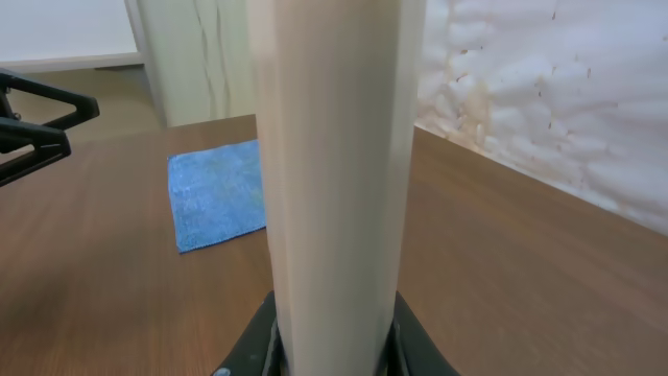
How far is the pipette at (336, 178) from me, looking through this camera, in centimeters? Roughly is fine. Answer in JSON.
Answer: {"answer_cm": 6}
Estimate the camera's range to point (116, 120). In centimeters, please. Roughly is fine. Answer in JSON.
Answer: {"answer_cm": 127}
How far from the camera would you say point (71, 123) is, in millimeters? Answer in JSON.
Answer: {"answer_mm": 279}
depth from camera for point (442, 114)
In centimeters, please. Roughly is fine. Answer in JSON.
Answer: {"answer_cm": 64}
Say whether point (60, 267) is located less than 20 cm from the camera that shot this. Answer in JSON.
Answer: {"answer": false}
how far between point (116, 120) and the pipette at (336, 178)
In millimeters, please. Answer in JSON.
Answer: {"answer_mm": 1483}
